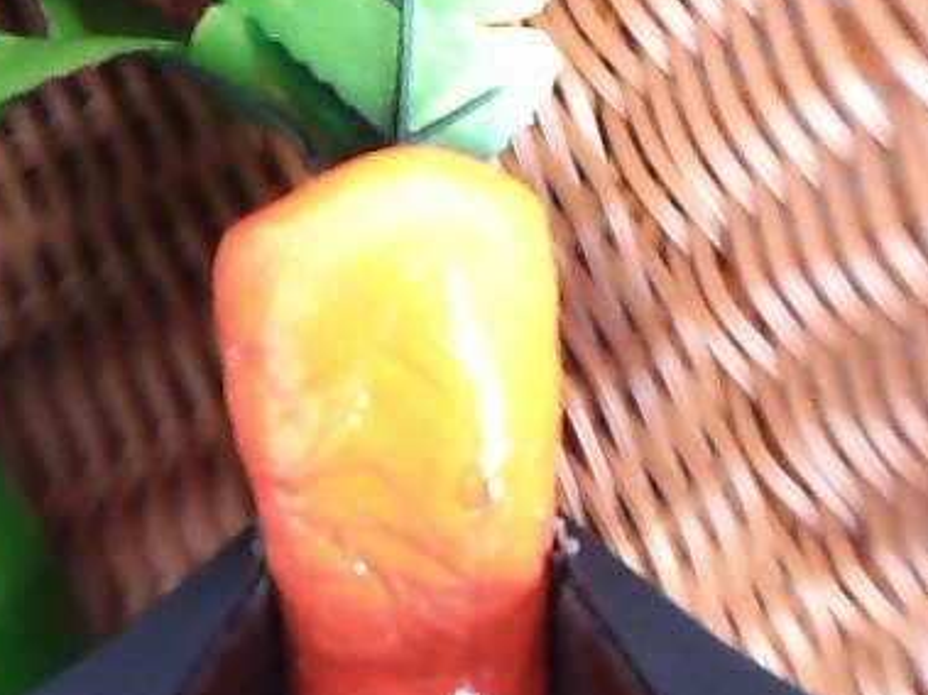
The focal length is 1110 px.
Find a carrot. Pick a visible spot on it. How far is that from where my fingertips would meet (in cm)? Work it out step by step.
Where the fingertips would meet: at (414, 546), depth ≈ 13.3 cm
Carrot: at (388, 294), depth ≈ 8.9 cm
Forward = object depth - fingertip depth = 8.9 - 13.3 = -4.4 cm
Right of the fingertips ≈ -0.2 cm
Down from the fingertips ≈ -2.9 cm
Distance = √(forward² + right² + down²) = √((-4.4)² + (-0.2)² + (-2.9)²) = 5.3 cm
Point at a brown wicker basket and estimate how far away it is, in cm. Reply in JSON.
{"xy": [850, 160], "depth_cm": 13.5}
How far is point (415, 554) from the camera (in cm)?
9.2
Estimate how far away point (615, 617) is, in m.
0.089
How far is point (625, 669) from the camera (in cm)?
8.2
